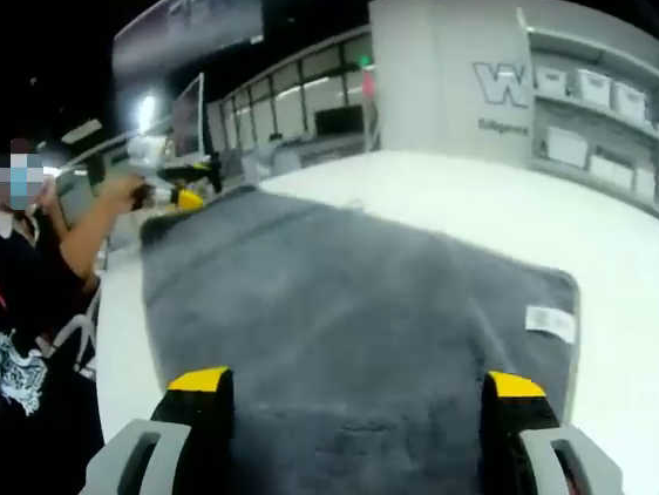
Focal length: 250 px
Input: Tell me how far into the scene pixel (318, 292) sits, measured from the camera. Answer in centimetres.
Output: 22.3 cm
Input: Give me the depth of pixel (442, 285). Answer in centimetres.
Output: 20.2 cm
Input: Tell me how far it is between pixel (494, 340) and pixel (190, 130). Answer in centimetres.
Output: 78.0 cm
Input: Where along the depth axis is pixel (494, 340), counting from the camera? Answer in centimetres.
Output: 13.8 cm
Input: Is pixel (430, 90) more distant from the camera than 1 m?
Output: Yep
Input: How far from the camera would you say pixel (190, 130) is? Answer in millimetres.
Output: 570 mm
